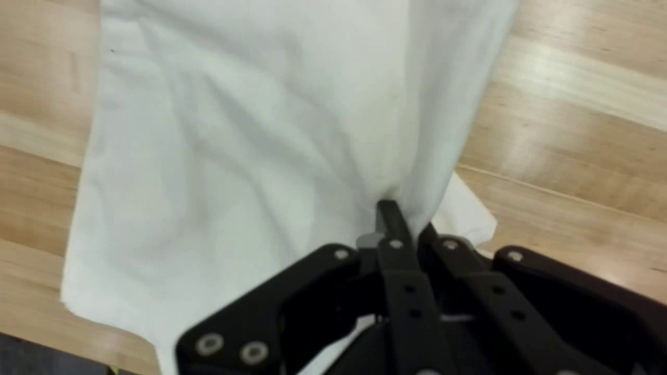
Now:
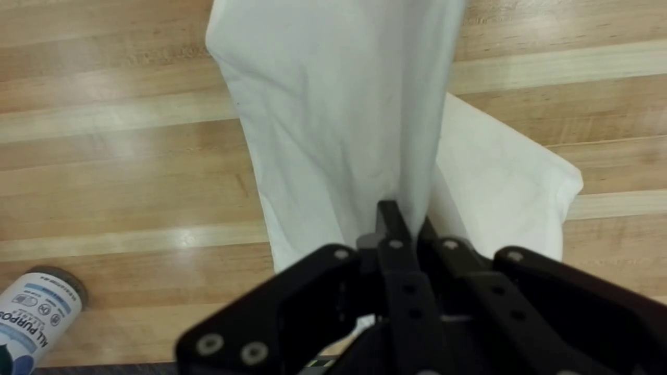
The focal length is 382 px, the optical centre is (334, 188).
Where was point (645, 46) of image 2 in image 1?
[639, 79]
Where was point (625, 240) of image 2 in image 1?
hidden
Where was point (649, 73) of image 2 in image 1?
[631, 119]
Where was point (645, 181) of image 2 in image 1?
[584, 266]
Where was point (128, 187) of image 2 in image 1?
out of view
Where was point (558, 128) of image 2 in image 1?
[504, 152]
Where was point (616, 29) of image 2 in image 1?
[611, 42]
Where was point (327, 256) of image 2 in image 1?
on the gripper
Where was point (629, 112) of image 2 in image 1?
[593, 164]
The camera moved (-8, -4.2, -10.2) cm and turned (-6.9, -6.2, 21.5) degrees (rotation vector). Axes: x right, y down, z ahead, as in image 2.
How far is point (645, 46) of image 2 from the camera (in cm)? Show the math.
In image 1: (639, 79)
Lens distortion: small
Corrected for the turn = (639, 79) rotated by (6.9, 6.2, -21.5) degrees = (653, -118)
Parallax in y = -118 - 46 = -164 px
Pixels from centre = -118 - 188 = -306 px
Depth = (focal length × move down - pixels from centre × move ahead) / parallax = (382 × (-4.2) - (-306) × (-10.2)) / (-164) = (-1604.4 - 3121.2) / (-164) = -4725.6 / (-164) = 28.8 cm
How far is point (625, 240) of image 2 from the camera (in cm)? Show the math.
In image 1: hidden, so can't triangulate
Depth ≈ 37.8 cm
